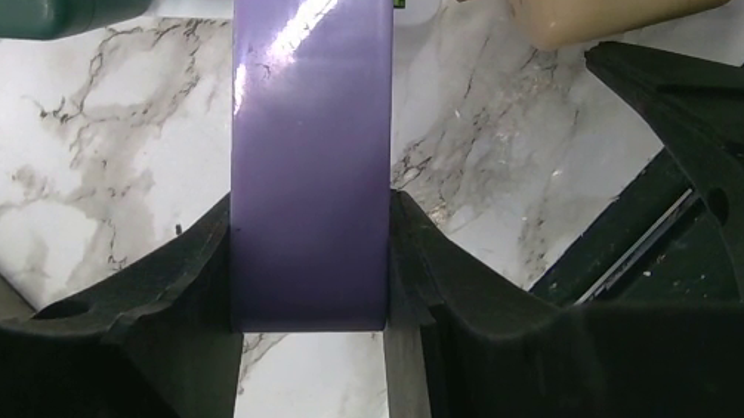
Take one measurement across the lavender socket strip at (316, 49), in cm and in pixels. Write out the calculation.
True size ≈ 3.0 cm
Edges: (234, 48), (390, 50)
Size in the image = √((390 − 234)² + (50 − 48)²) = 156 px
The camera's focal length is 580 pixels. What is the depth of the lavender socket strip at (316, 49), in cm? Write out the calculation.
Distance from the camera = focal length × true size / size in the image = 580 × 3.0 / 156 = 11.2 cm
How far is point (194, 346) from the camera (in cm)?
8.3
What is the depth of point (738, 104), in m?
0.138
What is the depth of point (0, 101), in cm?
26.1
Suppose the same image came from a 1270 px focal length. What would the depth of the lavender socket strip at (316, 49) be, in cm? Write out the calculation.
Distance from the camera = focal length × true size / size in the image = 1270 × 3.0 / 156 = 24.4 cm
